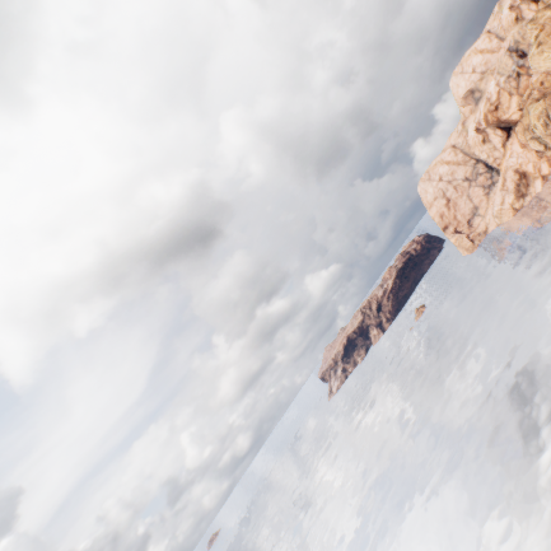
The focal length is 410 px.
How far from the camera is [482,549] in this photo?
150ft

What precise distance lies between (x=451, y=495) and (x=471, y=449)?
672 cm

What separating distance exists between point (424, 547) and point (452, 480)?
9.11 meters

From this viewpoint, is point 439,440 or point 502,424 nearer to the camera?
point 502,424

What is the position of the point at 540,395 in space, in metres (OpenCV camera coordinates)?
(34.19, 14.94, 51.11)

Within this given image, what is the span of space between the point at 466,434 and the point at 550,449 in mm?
20095

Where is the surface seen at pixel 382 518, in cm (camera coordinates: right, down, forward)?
(1923, 4111, 7451)

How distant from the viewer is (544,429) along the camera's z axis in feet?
154

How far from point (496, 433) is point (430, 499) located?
14976mm

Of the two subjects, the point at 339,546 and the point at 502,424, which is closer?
the point at 502,424

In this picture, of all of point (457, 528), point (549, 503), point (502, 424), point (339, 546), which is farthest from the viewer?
point (339, 546)

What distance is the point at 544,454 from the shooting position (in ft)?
146

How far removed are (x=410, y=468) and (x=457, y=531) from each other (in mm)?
23687

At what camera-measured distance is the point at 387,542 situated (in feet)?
222

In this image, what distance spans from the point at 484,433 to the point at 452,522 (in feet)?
40.5

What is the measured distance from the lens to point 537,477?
143ft

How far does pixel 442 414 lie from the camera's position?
76.2 metres

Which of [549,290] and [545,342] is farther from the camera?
[549,290]

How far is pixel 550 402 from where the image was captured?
1904 inches

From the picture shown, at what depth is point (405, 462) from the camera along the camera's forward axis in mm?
79225

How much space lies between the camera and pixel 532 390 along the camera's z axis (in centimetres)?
5333

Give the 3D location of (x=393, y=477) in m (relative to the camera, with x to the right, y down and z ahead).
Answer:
(23.09, 37.29, 80.14)

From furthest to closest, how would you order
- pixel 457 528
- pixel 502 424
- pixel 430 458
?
pixel 430 458, pixel 502 424, pixel 457 528
